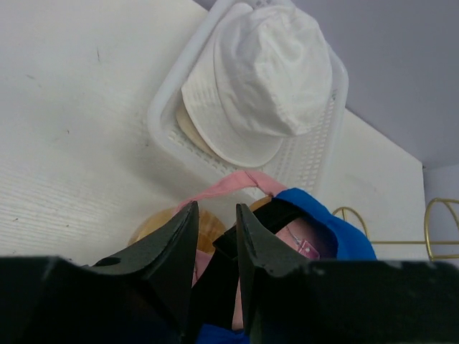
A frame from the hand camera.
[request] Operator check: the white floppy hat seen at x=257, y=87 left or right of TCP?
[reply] Right!
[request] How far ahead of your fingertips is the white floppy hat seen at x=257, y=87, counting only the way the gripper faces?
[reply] Something like 8.3 in.
